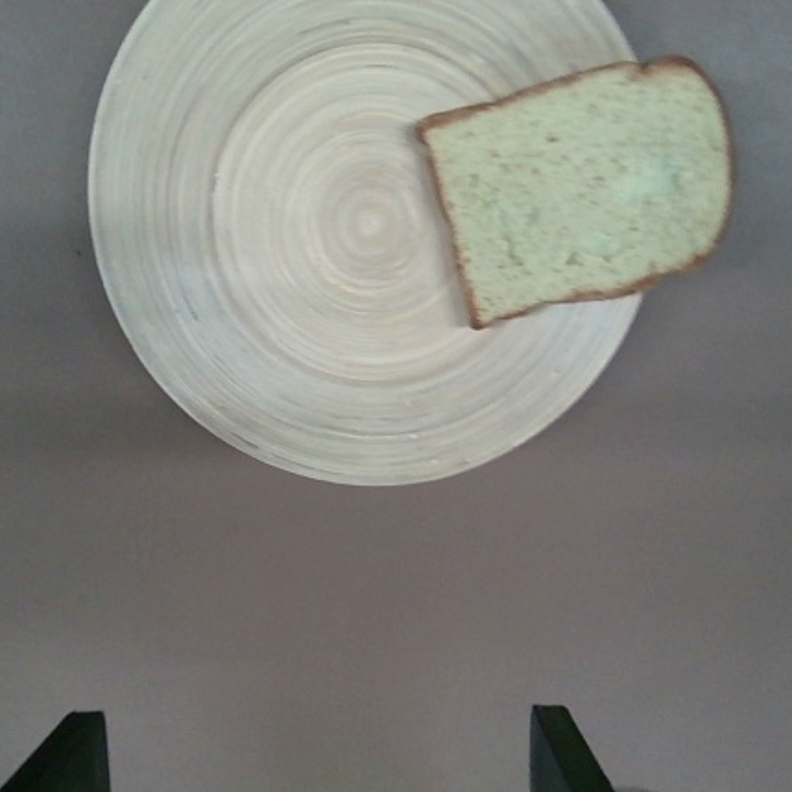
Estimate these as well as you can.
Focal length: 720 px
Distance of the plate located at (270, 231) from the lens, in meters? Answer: 0.409 m or so.
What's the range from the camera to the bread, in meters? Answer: It's about 0.358 m away.
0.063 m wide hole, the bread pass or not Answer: No.
